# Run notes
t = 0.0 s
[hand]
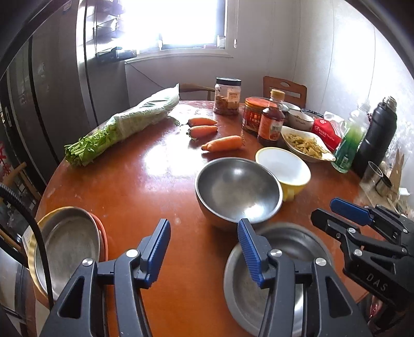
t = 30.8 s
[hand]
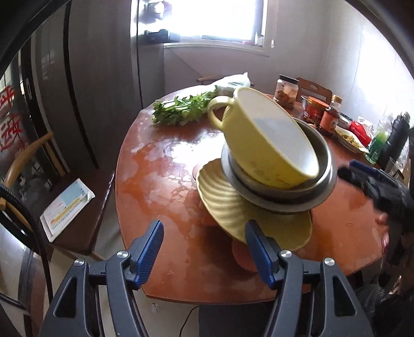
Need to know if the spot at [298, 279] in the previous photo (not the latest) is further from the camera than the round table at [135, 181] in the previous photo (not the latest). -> no
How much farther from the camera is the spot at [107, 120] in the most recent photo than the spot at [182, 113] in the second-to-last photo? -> 0.252 m
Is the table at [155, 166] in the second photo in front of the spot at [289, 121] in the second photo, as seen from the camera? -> no
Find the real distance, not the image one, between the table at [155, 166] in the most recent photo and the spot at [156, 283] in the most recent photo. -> 0.178 m
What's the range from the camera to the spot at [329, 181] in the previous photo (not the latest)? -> 0.314 m
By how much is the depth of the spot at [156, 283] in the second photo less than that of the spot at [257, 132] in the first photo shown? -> 0.308 m
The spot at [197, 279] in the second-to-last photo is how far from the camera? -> 0.172 m
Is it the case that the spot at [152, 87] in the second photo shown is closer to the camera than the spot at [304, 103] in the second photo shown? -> no
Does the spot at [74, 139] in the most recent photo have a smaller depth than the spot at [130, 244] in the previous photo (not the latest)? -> no
